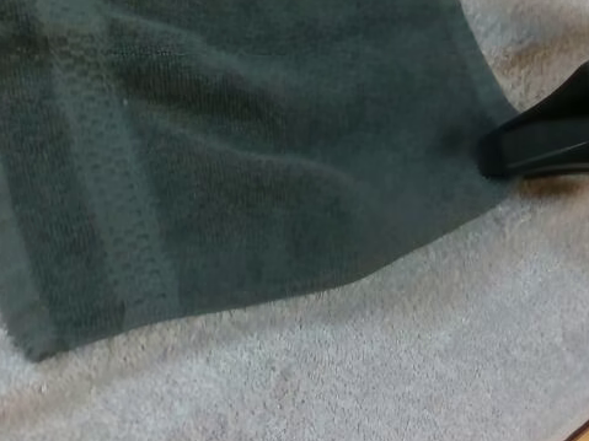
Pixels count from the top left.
The distance from the camera to point (464, 312) minus the distance to point (185, 242) comes out to 4.9 centimeters.
Along the camera's viewing axis, the white mat seen at (321, 405) is 33.1 centimeters out.
The vector from the white mat seen at (321, 405) to the dark grey-green towel seen at (212, 120) has a length of 13.9 centimeters.
The distance separating point (561, 148) and point (319, 349) is roughly 15.5 centimeters.
The depth of point (418, 280) is 37.0 centimeters.
Measured from the camera, point (354, 376) is 34.1 centimeters away.
